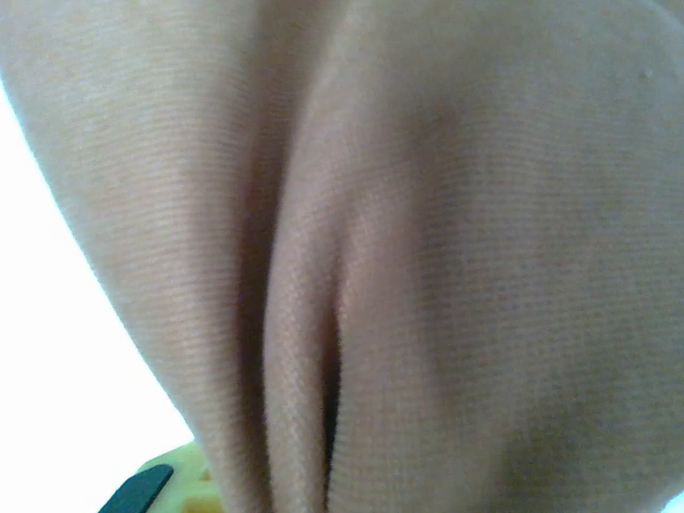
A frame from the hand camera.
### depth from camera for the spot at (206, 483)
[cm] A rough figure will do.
6

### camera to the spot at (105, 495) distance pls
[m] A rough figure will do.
0.20

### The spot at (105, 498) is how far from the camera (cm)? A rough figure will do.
20

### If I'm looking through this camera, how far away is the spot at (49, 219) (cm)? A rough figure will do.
18

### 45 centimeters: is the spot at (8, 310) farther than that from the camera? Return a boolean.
false

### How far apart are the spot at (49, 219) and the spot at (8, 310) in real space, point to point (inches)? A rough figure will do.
2

